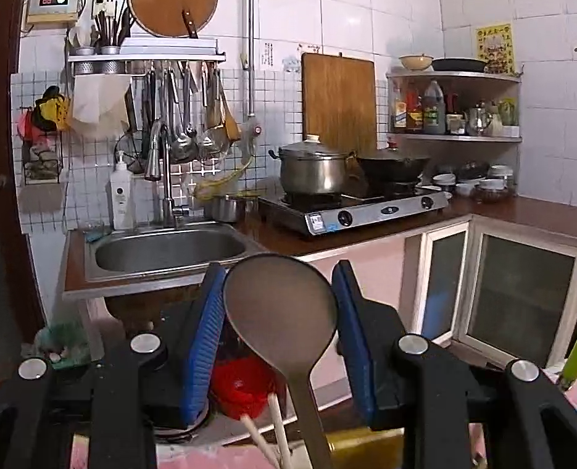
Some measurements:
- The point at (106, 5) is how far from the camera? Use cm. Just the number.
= 108.4
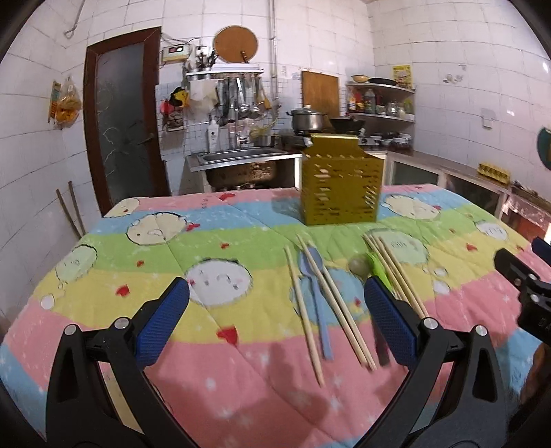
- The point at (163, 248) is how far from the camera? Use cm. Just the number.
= 32.7
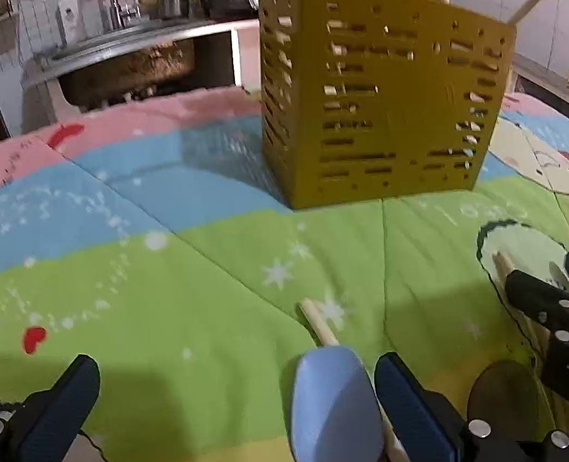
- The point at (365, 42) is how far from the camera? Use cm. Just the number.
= 14.0
